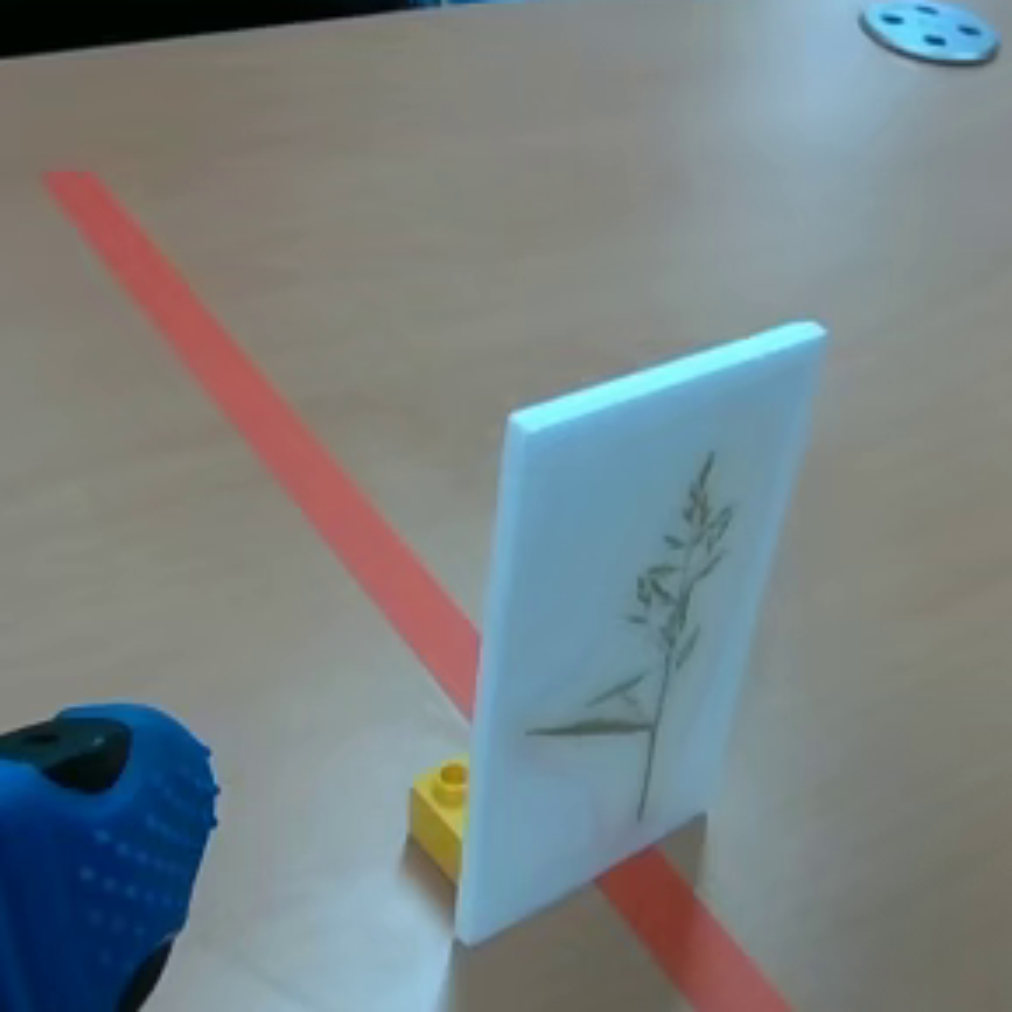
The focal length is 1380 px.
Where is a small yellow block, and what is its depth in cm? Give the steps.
Location: (439, 796)
Edge pixels: (439, 768), (439, 866)
Apparent size = 866 − 768 = 98 px
Actual size ≈ 2.5 cm
Distance from the camera = focal length × actual size / apparent size = 1380 × 2.5 / 98 = 35.2 cm
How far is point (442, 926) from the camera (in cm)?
32.6
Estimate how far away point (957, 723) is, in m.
0.399
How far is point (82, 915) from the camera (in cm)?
9.6
